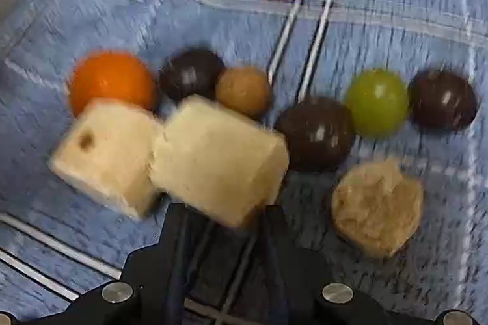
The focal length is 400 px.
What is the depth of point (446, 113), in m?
0.122
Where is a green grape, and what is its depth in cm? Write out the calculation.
Position in the image: (377, 102)
Edge pixels: (363, 69), (392, 134)
Size in the image = √((392 - 363)² + (134 - 69)²) = 71 px
True size ≈ 2.5 cm
Distance = focal length × true size / size in the image = 400 × 2.5 / 71 = 14.1 cm
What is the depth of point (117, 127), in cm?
12.4
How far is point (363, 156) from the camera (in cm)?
13.6
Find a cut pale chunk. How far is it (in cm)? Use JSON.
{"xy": [218, 161], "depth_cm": 11.2}
